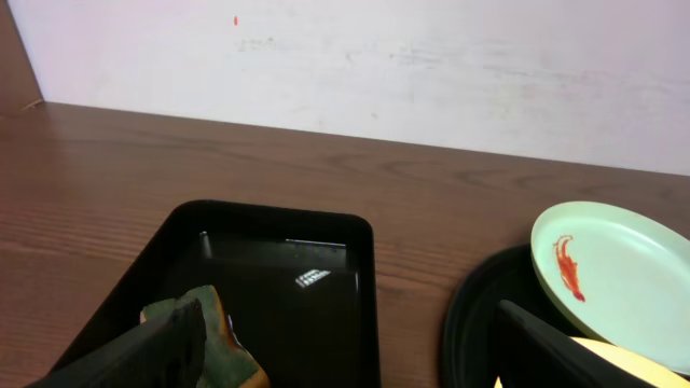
Which side of the fingers is the round tray at <504, 278> on, and how far over? -> right: 6.0 in
How far is the plate at <609, 258> laterally from where the fingertips are? -> right: 10.5 in
tool tip to the small rectangular black tray at <245, 248>, distance please -> 10.6 in
What's the approach-axis offset to the plate at <609, 258> from the fingertips? -> 8.7 in
What's the approach distance from the fingertips to the round tray at <504, 278>? -> 7.8 in
